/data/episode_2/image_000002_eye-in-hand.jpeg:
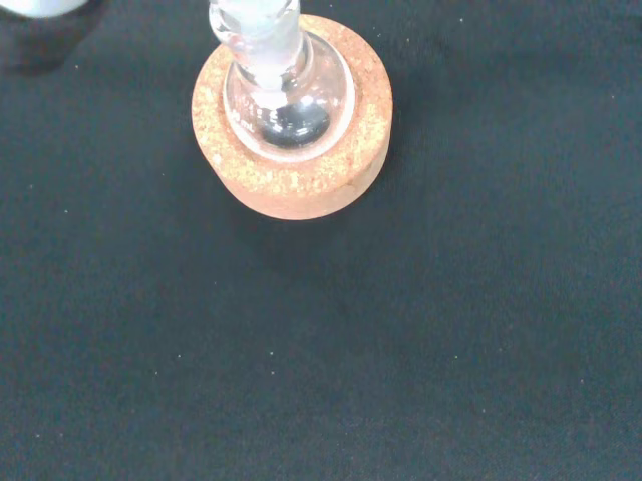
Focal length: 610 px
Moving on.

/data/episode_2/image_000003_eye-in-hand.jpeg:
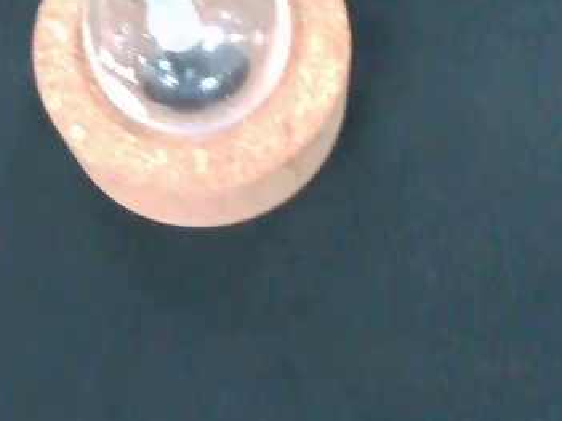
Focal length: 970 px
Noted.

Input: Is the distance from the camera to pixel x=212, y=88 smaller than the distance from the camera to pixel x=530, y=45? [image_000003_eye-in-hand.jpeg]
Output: yes
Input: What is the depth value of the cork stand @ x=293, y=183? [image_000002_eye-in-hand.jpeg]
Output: ~23.0 centimetres
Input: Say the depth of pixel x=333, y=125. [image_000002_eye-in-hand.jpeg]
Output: ~23.1 centimetres
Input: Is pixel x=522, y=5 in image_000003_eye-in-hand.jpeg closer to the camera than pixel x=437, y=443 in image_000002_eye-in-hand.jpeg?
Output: no
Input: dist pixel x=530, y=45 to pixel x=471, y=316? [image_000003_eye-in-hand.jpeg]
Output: ~7.7 centimetres
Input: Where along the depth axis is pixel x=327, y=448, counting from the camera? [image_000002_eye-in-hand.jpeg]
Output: ~23.2 centimetres
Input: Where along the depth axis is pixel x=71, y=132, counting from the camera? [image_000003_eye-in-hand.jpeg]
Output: ~23.6 centimetres
